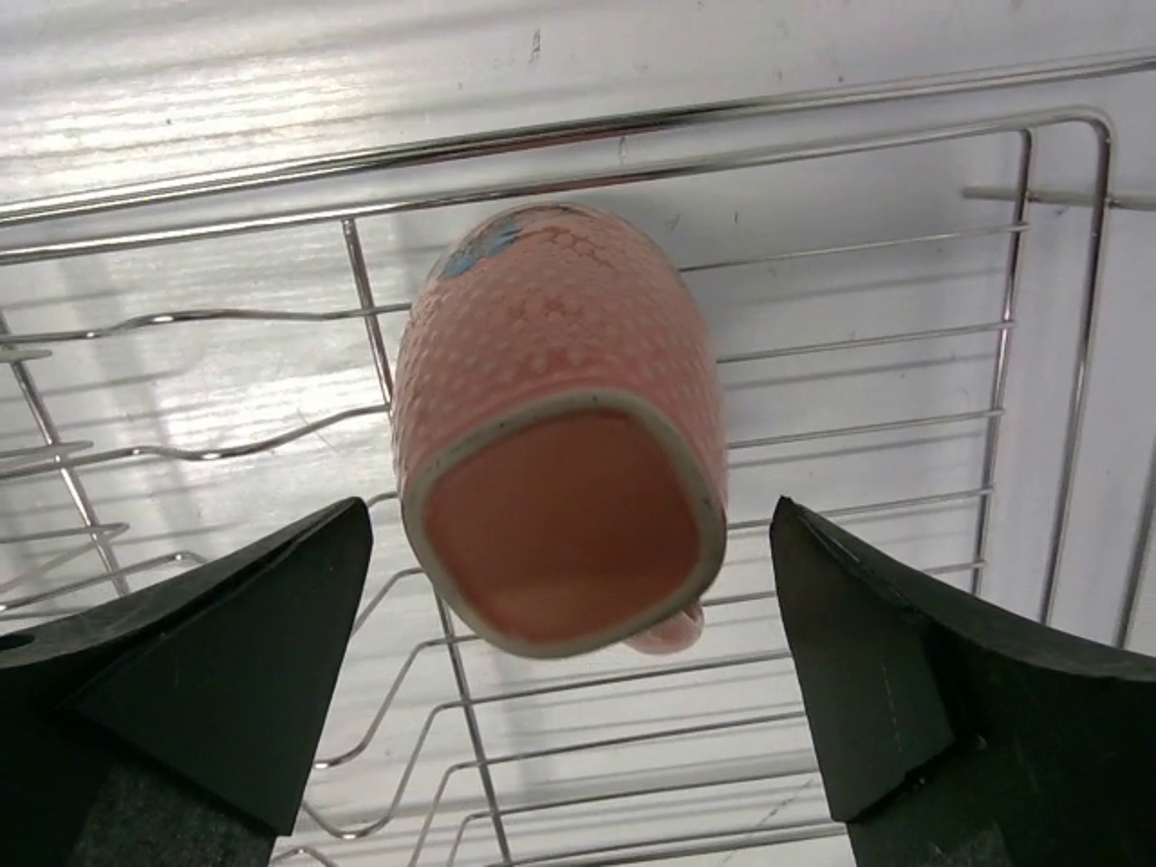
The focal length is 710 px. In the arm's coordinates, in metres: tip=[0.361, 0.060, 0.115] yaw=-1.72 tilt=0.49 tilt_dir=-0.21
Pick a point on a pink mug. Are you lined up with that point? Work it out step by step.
Pink mug: at (560, 434)
Where the gripper would land: (567, 517)
Gap right in the picture ≈ 0.001 m
Gap up in the picture ≈ 0.029 m
Picture right, in the arm's axes = (cos(yaw), sin(yaw)) = (cos(-1.72), sin(-1.72)) = (-0.149, -0.989)
Picture up, in the arm's axes = (-sin(yaw), cos(yaw)) = (0.989, -0.149)
Move = gap right * picture right + gap up * picture up = 0.001 * (-0.149, -0.989) + 0.029 * (0.989, -0.149) = (0.029, -0.005) m
Target = tip + move = (0.361, 0.060) + (0.029, -0.005) = (0.390, 0.055) m
Distance to move = sqrt(0.029^2 + (-0.005)^2) = 0.029 m
Lined up (within 0.02 m)? 0.029 >= 0.02, so no
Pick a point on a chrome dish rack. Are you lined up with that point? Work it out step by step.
Chrome dish rack: at (723, 154)
Where the gripper would land: (567, 517)
Gap right in the picture ≈ 0.049 m
Gap up in the picture ≈ 0.069 m
Picture right, in the arm's axes = (cos(yaw), sin(yaw)) = (cos(-1.72), sin(-1.72)) = (-0.149, -0.989)
Picture up, in the arm's axes = (-sin(yaw), cos(yaw)) = (0.989, -0.149)
Move = gap right * picture right + gap up * picture up = 0.049 * (-0.149, -0.989) + 0.069 * (0.989, -0.149) = (0.061, -0.059) m
Target = tip + move = (0.361, 0.060) + (0.061, -0.059) = (0.422, 0.001) m
Distance to move = sqrt(0.061^2 + (-0.059)^2) = 0.085 m
Lined up (within 0.02 m)? 0.085 >= 0.02, so no
